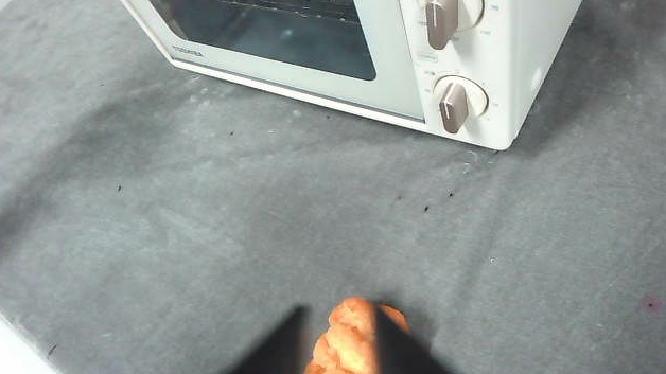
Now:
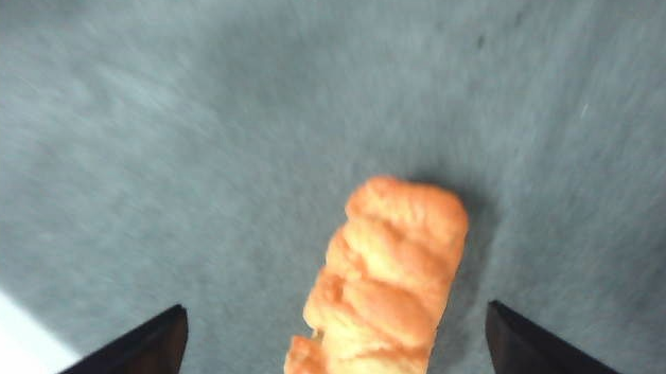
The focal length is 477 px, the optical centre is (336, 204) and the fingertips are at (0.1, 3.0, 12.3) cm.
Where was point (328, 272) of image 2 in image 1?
[313, 363]
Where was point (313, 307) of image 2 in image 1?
out of view
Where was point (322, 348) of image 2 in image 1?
out of view
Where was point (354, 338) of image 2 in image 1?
out of view
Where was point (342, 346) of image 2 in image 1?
out of view
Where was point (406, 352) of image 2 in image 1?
out of view
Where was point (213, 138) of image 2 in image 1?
[240, 265]
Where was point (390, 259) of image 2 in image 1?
[355, 354]
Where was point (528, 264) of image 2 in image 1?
[454, 365]
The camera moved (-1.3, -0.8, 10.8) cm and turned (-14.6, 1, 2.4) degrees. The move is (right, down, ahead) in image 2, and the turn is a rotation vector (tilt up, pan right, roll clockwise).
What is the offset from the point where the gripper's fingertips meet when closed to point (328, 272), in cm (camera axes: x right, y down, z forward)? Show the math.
Same point in image 1: (313, 363)
Lens distortion: small
Without the rotation = (313, 363) rotated by (14.6, -1, -2.4) degrees = (310, 237)
Disparity in y = 237 − 272 = -35 px
Pixels from centre = 237 − 204 = 33 px
Depth = (focal length × move down − pixels from centre × move ahead) / disparity = (477 × (-0.8) − 33 × 10.8) / (-35) = (-381.6 − 356.4) / (-35) = -738 / (-35) = 21.1 cm
Right of the camera = (x − centre x) × depth / focal length = (328 − 336) × 21.1 / 477 = -0.4 cm
Down from the camera = (y − centre y) × depth / focal length = (272 − 204) × 21.1 / 477 = 3.0 cm
Offset = (right, down, depth) − fingertips = (-0.4, 3.0, 21.1) − (0.1, 3.0, 12.3) = (-0.5, 0.0, 8.8) cm
Between the fingers? no
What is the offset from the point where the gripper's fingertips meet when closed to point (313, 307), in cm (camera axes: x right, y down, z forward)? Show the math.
Same point in image 1: out of view, so can't triangulate
Depth ≈ 20.5 cm
Right of the camera = (x − centre x) × depth / focal length = (313 − 336) × 20.5 / 477 = -1.0 cm
Down from the camera = (y − centre y) × depth / focal length = (307 − 204) × 20.5 / 477 = 4.4 cm
Offset = (right, down, depth) − fingertips = (-1.0, 4.4, 20.5) − (0.1, 3.0, 12.3) = (-1.1, 1.4, 8.2) cm
Between the fingers? no
